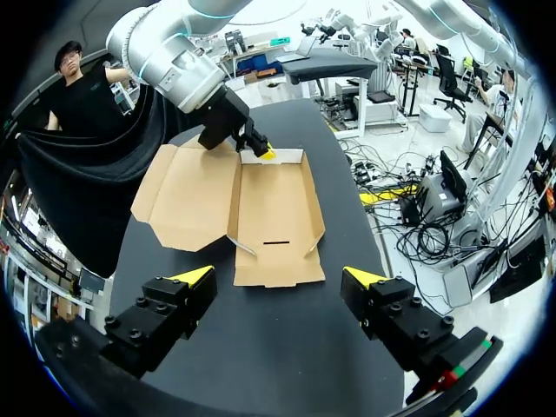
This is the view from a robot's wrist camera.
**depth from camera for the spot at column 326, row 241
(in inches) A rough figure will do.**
approximately 12 in

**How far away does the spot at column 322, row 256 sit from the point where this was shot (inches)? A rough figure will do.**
approximately 11 in

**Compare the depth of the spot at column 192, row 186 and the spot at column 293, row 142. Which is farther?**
the spot at column 293, row 142

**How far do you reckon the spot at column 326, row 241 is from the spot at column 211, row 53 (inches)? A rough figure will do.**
approximately 195 in

